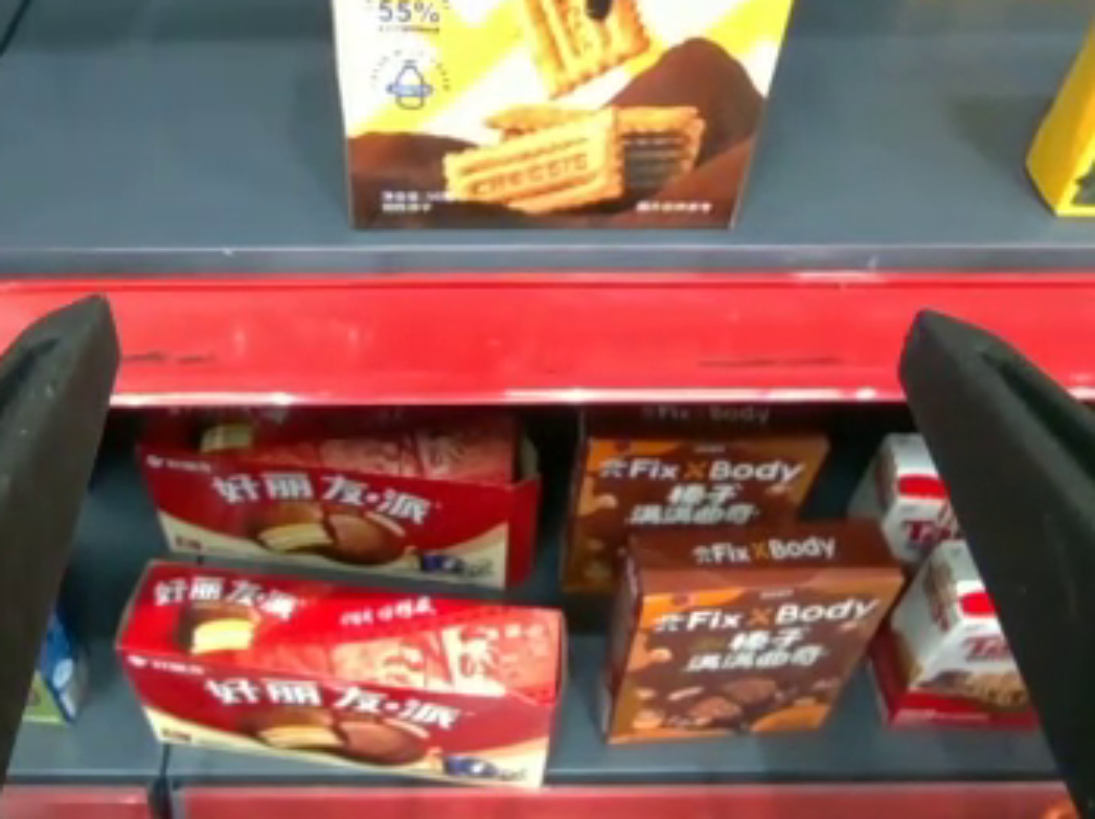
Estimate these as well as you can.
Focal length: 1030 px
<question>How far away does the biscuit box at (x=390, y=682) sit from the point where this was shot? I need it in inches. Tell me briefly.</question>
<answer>It's 19.9 in away.</answer>
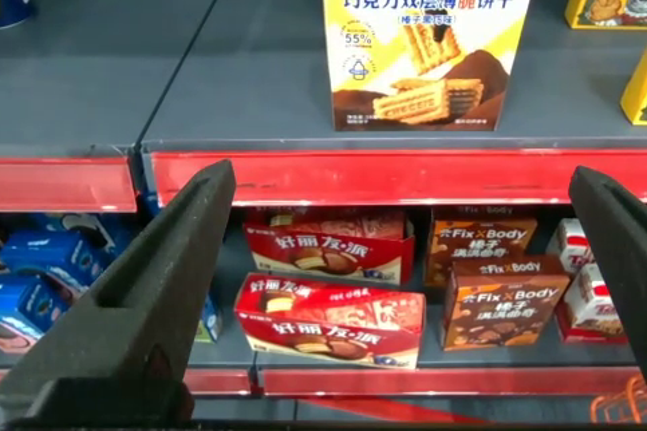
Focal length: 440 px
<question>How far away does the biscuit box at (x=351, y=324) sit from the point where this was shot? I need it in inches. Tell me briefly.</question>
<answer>It's 19.9 in away.</answer>
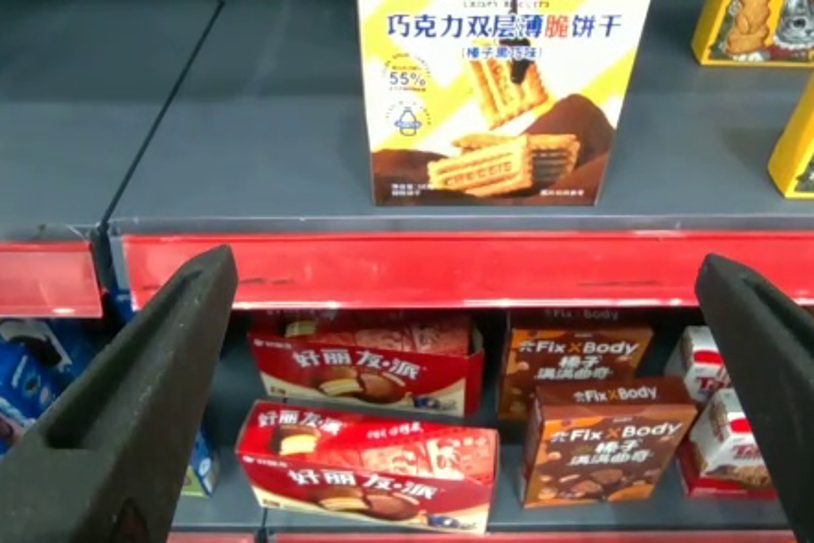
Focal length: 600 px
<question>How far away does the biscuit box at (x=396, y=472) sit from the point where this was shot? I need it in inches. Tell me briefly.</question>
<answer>It's 19.9 in away.</answer>
